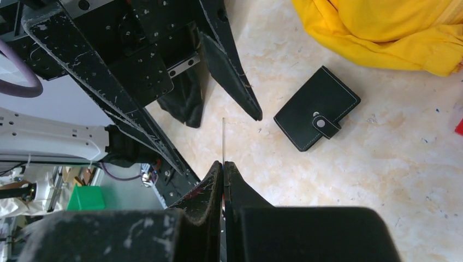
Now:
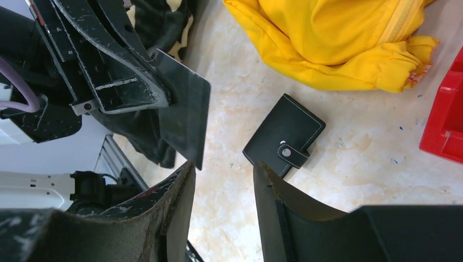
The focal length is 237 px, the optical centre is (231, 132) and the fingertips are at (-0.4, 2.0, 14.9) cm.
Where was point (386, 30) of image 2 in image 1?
[445, 11]
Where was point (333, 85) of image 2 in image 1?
[377, 63]
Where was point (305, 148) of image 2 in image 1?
[337, 120]
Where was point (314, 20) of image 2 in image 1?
out of view
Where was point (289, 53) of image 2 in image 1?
[334, 25]
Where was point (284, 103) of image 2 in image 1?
[321, 76]
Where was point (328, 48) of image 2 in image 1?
[380, 25]
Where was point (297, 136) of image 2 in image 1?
[331, 109]
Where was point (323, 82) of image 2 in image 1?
[368, 59]
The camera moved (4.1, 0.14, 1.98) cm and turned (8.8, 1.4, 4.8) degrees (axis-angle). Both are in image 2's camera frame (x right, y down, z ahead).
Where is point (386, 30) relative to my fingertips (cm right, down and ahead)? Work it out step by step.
In image 1: (445, 11)
Lens distortion: small
With the camera's turn undone = (445, 11) rotated by (-8.8, -1.4, -4.8) degrees = (413, 40)
Disparity in x = 413 - 386 = 27 px
Pixels from centre = 413 - 231 = 182 px
Depth = (focal length * move right - pixels from centre * move ahead) / disparity = (237 * 4.1 - 182 * 1.98) / 27 = (971.7 - 360.36) / 27 = 611.34 / 27 = 22.6 cm
Right of the camera: about 14.9 cm
Down from the camera: about -9.9 cm
Offset = (right, down, depth) - fingertips = (14.9, -9.9, 22.6) - (-0.4, 2.0, 14.9) = (15.3, -11.9, 7.7) cm
If I closed now, would that point be between the fingertips? no
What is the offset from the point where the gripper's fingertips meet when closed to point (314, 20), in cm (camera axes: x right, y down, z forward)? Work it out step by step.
In image 1: out of view, so can't triangulate
Estimated depth: about 22.9 cm
Right of the camera = (x - centre x) * depth / focal length = (314 - 231) * 22.9 / 237 = 8.0 cm
Down from the camera = (y - centre y) * depth / focal length = (20 - 132) * 22.9 / 237 = -10.8 cm
Offset = (right, down, depth) - fingertips = (8.0, -10.8, 22.9) - (-0.4, 2.0, 14.9) = (8.4, -12.8, 8.0) cm
If I closed now, would that point be between the fingertips? no
